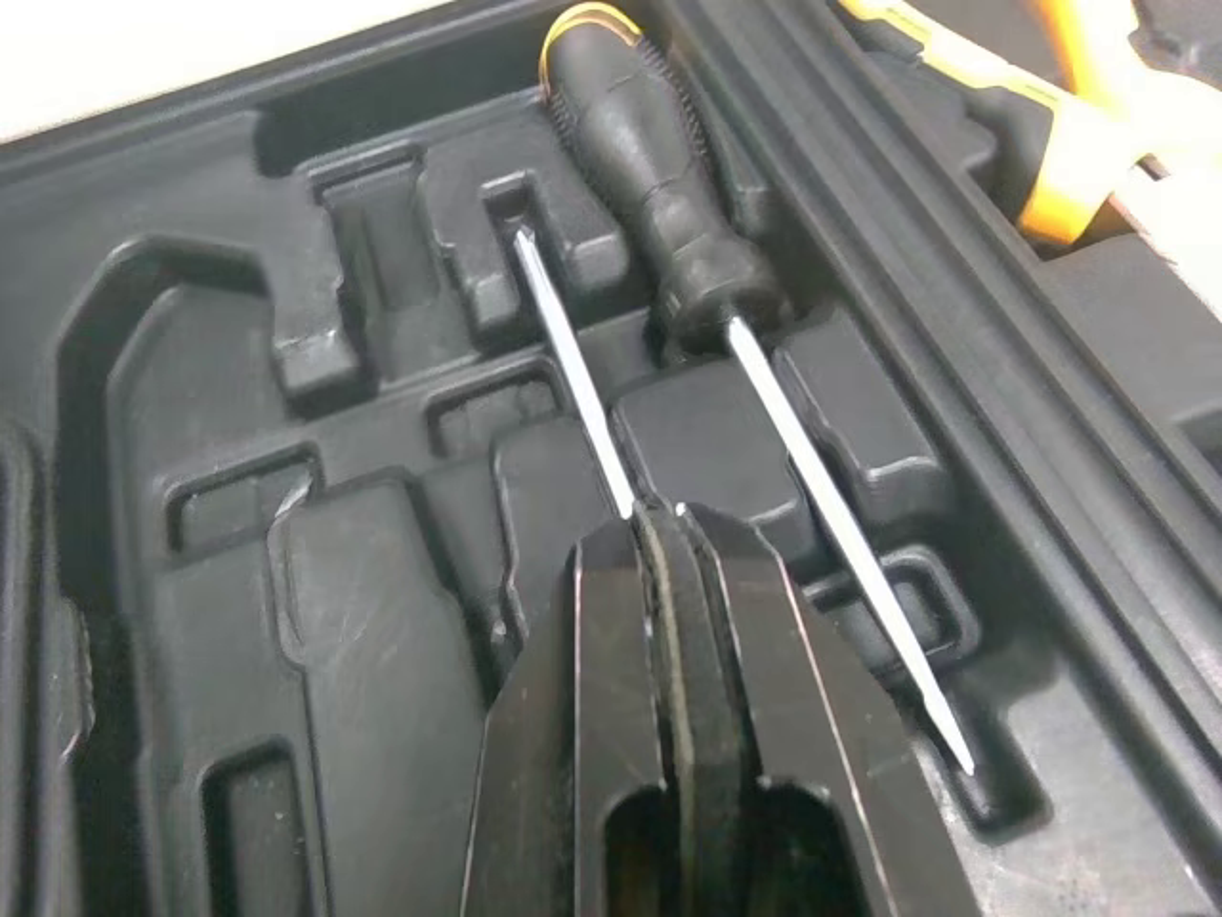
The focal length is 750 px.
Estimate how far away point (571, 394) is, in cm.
12.6
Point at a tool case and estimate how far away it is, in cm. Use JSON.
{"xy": [298, 478], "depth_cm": 13.5}
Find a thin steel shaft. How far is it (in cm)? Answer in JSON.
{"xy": [833, 511], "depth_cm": 11.0}
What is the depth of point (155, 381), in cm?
14.7
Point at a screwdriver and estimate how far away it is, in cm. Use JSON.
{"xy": [625, 123], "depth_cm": 14.0}
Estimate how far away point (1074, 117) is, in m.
0.125
